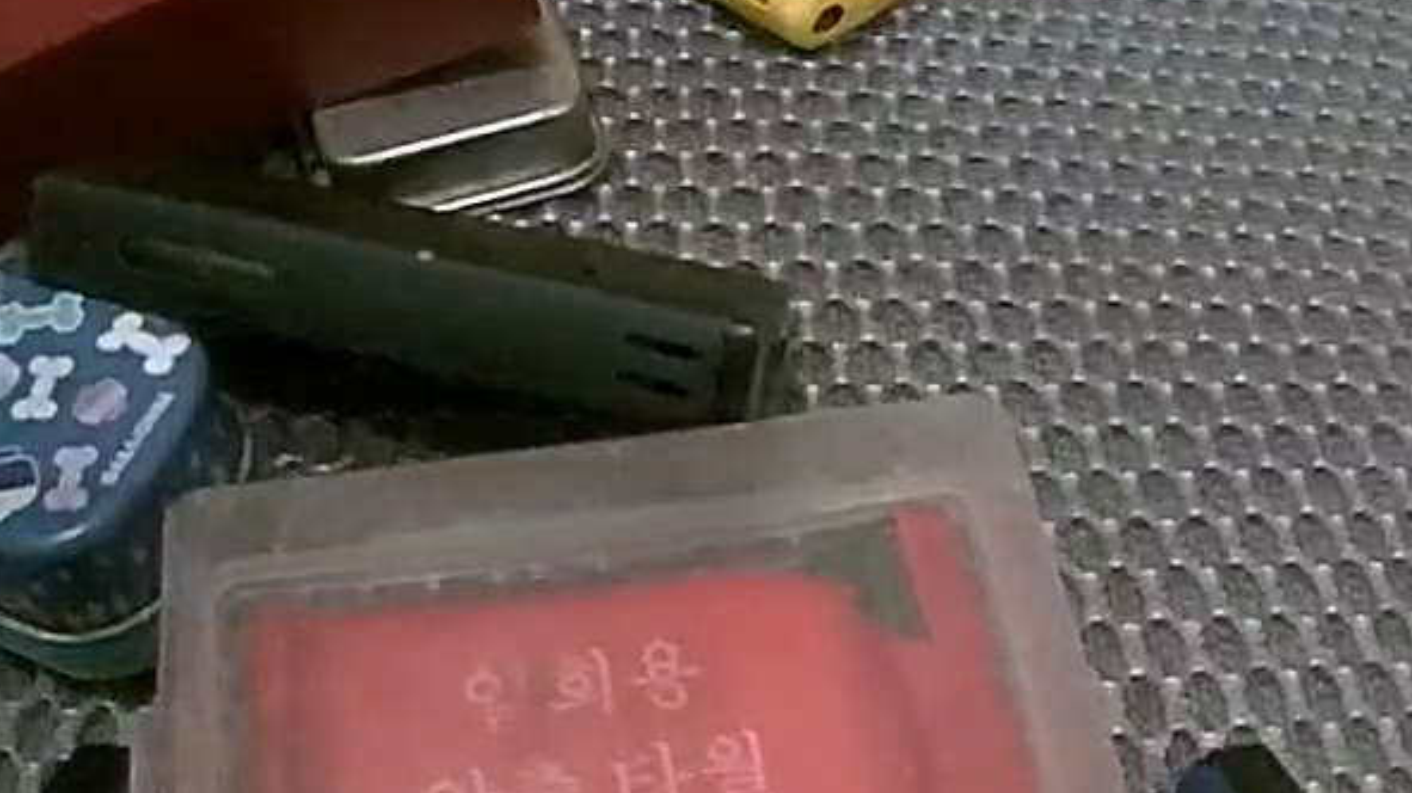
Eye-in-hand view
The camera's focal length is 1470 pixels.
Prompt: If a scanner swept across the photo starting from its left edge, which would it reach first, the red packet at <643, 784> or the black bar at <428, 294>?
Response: The black bar.

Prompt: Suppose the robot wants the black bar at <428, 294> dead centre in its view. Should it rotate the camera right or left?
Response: Left.

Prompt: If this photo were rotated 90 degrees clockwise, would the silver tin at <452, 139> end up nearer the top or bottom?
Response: Top.

